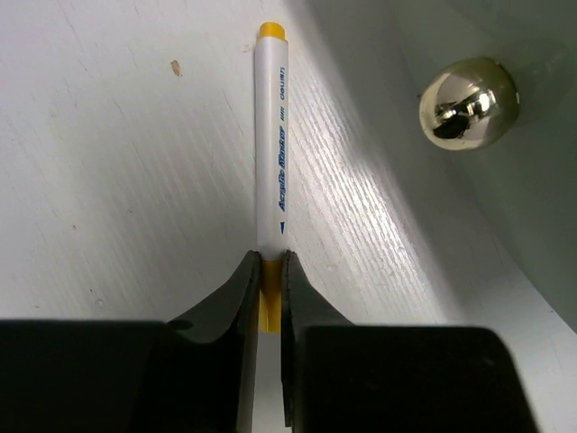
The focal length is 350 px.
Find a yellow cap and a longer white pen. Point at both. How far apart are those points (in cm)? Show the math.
Yellow cap: pixel (269, 29), depth ≈ 13.5 cm
Longer white pen: pixel (271, 50), depth ≈ 13.4 cm
Offset in the image plane ≈ 0.9 cm
Depth offset = 13.5 − 13.4 = 0.1 cm
Distance = √(offset in the image plane² + depth offset²) = √(0.9² + 0.1²) = 0.9 cm
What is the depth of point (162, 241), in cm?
15.0
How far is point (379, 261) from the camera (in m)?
0.152
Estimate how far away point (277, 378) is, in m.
0.156
